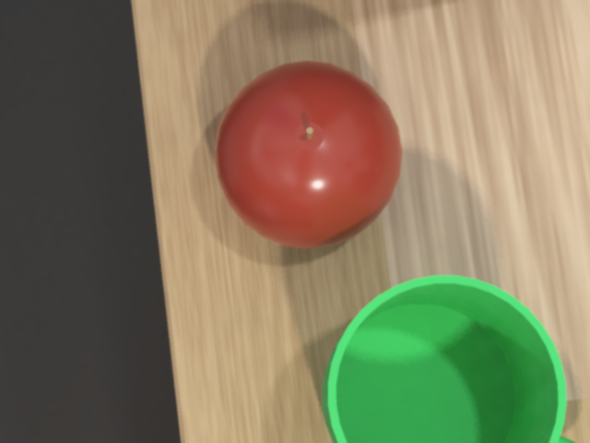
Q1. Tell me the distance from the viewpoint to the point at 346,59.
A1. Around 22.6 inches.

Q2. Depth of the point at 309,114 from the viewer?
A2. Around 19.5 inches.

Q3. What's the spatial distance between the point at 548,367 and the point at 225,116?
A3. Around 6.6 inches.

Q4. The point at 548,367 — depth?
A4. Around 18.4 inches.

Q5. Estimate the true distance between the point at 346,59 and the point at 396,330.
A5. Around 5.0 inches.

